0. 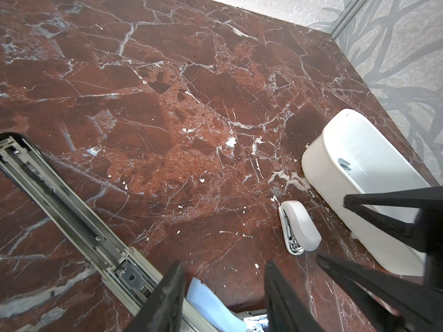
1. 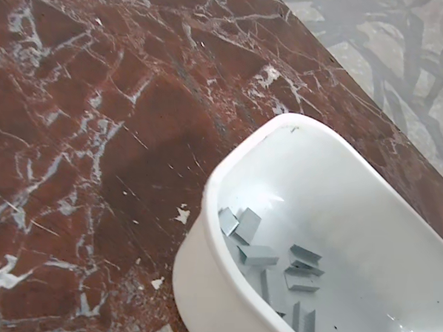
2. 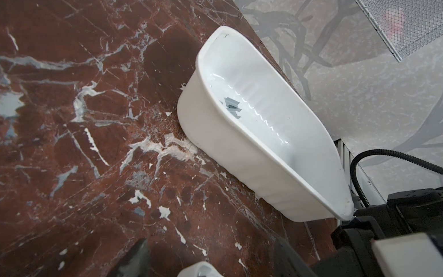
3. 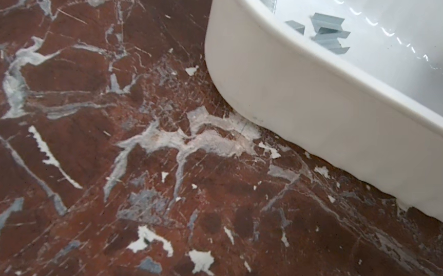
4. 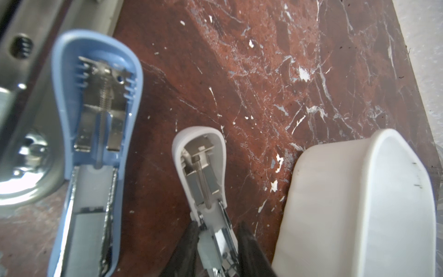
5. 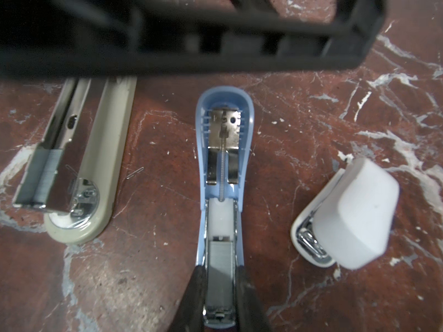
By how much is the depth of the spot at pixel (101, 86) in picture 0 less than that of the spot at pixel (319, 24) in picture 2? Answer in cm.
30.3 cm
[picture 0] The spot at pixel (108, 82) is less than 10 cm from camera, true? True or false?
false
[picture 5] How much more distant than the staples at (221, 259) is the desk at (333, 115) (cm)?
5.5 cm
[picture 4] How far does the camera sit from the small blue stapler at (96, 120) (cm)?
6.9 cm
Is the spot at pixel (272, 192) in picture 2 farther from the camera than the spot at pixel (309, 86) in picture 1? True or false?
false
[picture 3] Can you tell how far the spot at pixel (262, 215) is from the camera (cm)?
16.0 cm
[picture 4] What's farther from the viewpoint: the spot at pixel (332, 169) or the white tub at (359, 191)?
the spot at pixel (332, 169)
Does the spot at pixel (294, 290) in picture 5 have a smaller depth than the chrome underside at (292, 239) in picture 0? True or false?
true
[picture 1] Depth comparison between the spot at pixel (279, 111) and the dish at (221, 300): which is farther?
the spot at pixel (279, 111)
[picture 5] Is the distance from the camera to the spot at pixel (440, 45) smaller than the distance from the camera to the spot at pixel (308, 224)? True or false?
false
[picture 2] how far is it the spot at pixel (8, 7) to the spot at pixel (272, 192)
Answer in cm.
27.8 cm
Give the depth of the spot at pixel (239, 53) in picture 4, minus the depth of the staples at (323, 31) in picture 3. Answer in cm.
-9.7 cm
